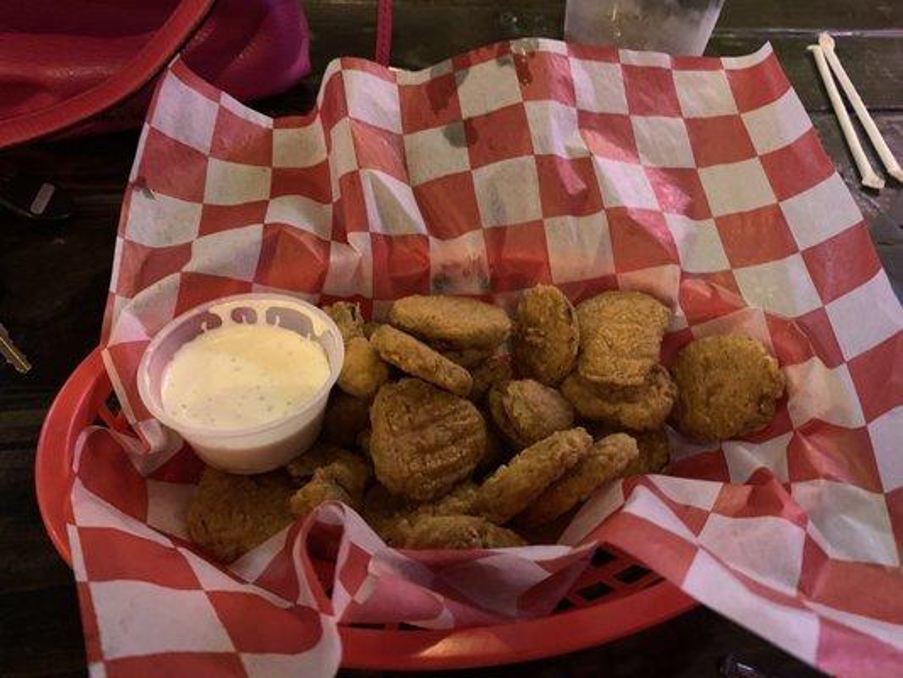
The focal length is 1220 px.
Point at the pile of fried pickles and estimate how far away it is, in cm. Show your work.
Pixel: (493, 417)
Edges: (193, 499), (768, 356)
Size in pixels = sqrt((768 - 193)^2 + (499 - 356)^2) = 593 px
Actual size ≈ 20.8 cm
Distance = focal length * actual size / size in pixels = 1220 * 20.8 / 593 = 42.8 cm
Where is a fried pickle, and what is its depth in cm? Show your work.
Pixel: (581, 480)
Edges: (519, 524), (634, 439)
Size in pixels = sqrt((634 - 519)^2 + (524 - 439)^2) = 143 px
Actual size ≈ 4.7 cm
Distance = focal length * actual size / size in pixels = 1220 * 4.7 / 143 = 40.1 cm
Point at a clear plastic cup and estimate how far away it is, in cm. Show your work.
Pixel: (260, 436)
Edges: (163, 424), (339, 333)
Size in pixels = sqrt((339 - 163)^2 + (424 - 333)^2) = 198 px
Actual size ≈ 6.9 cm
Distance = focal length * actual size / size in pixels = 1220 * 6.9 / 198 = 42.5 cm
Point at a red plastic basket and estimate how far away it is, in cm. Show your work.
Pixel: (392, 646)
Edges: (41, 453), (692, 605)
Size in pixels = sqrt((692 - 41)^2 + (605 - 453)^2) = 669 px
Actual size ≈ 20.0 cm
Distance = focal length * actual size / size in pixels = 1220 * 20.0 / 669 = 36.5 cm
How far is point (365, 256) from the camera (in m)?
0.47
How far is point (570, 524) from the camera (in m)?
0.41
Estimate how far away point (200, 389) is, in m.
0.43
